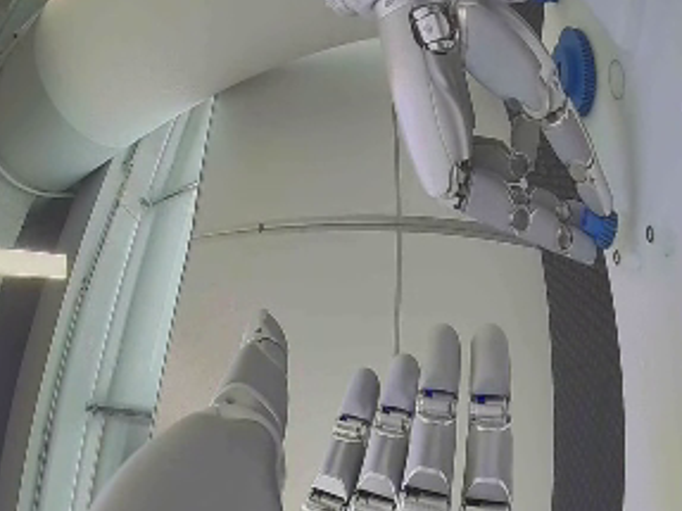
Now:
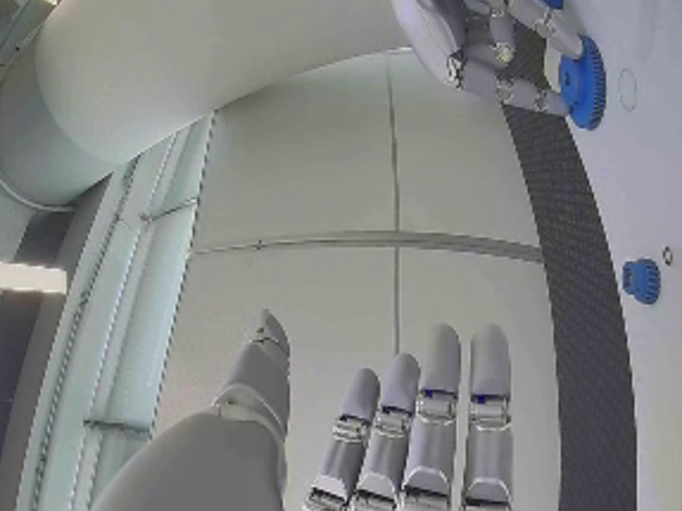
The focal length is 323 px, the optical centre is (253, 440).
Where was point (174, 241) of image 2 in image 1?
[174, 226]
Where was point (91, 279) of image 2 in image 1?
[91, 266]
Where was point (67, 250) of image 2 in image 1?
[67, 236]
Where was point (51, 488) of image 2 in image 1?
[54, 473]
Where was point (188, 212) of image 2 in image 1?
[189, 197]
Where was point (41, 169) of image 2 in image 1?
[41, 156]
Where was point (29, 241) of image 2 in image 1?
[29, 227]
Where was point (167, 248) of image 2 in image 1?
[167, 233]
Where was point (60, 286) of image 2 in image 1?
[61, 272]
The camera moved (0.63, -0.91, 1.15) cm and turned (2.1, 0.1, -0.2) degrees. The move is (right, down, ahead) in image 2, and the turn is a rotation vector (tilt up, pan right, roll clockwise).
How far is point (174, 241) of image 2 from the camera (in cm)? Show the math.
Match in image 1: (174, 226)
Lens distortion: too large to triangulate
Estimated depth ~ 181.7 cm
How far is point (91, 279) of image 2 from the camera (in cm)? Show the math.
Match in image 1: (91, 266)
Lens distortion: too large to triangulate
Estimated depth ~ 163.5 cm
